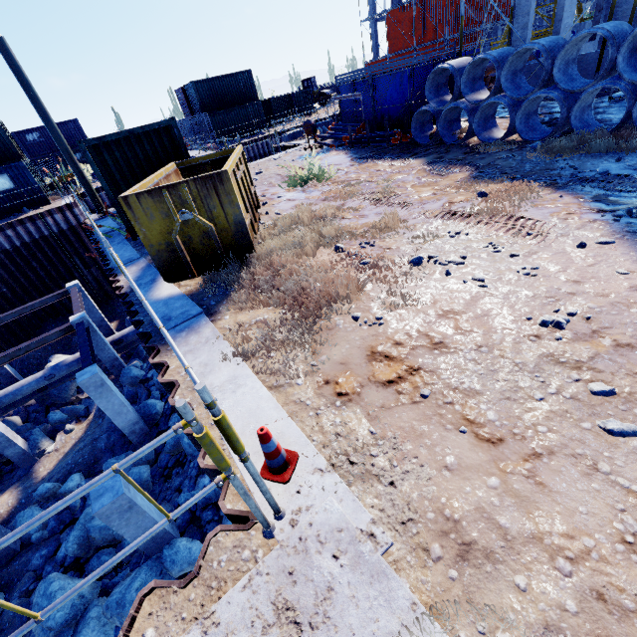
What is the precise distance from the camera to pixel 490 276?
422 cm

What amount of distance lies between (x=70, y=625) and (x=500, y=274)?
38.9 feet

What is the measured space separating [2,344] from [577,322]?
91.2 feet

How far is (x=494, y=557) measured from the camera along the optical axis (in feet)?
6.13

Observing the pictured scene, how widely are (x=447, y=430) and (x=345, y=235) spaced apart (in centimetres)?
457

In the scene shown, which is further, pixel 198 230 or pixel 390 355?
pixel 198 230

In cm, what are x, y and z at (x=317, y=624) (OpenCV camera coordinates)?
(-1, 174, 181)

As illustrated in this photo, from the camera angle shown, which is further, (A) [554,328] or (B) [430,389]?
(A) [554,328]

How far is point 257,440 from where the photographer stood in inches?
114

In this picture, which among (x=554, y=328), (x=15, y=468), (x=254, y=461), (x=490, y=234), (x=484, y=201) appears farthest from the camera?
(x=15, y=468)

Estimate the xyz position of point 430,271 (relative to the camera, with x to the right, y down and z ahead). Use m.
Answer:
(1.63, -0.69, 4.62)

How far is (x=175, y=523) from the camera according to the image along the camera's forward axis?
27.2 feet

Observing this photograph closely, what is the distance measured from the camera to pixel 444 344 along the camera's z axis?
337cm

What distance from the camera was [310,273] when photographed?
4.82 meters

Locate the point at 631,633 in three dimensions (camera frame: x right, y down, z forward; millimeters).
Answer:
(1488, 1497, 1514)

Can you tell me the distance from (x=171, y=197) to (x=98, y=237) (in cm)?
734

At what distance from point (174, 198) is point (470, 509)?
5.73 meters

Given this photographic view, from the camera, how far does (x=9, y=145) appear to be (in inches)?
800

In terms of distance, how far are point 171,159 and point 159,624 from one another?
9915mm

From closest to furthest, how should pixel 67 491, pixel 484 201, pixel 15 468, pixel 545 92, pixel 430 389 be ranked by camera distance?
pixel 430 389 → pixel 484 201 → pixel 545 92 → pixel 67 491 → pixel 15 468

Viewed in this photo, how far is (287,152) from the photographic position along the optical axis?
56.5 feet

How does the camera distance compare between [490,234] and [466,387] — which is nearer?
[466,387]

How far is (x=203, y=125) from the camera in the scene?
2934 centimetres
